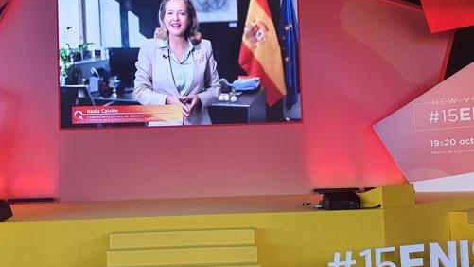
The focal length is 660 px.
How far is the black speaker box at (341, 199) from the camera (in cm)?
668.0
